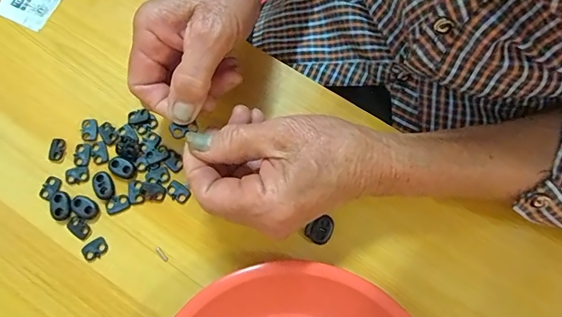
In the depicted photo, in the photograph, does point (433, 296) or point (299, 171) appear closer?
point (299, 171)

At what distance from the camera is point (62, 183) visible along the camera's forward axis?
30.8 cm

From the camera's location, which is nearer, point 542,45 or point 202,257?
point 542,45

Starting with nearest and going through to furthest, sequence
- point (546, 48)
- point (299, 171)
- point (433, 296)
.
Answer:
point (299, 171), point (546, 48), point (433, 296)

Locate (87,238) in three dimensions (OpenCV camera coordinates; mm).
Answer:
(-145, 60, 301)

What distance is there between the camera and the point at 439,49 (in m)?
0.282

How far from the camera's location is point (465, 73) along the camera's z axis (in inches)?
11.31

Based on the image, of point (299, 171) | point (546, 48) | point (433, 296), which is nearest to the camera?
point (299, 171)

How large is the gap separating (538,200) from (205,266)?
226 mm

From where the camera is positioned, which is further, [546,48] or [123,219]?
[123,219]

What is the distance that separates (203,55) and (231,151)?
0.198 feet

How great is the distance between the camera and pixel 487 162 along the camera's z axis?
266 millimetres

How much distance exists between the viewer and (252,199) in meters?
0.230

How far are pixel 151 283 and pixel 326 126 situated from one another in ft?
0.561

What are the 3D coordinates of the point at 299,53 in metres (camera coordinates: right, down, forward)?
(0.017, -0.097, 0.376)

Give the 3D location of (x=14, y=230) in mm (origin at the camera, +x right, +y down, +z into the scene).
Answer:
(-208, 56, 309)

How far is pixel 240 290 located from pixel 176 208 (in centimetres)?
7.9

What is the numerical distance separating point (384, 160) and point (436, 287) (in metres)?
0.114

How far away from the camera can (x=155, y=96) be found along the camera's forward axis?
26.2 cm

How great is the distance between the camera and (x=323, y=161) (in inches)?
9.22

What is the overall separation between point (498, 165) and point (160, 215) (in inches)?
9.29

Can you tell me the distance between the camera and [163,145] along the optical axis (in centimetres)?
31.6

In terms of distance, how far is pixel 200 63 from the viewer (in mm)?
245
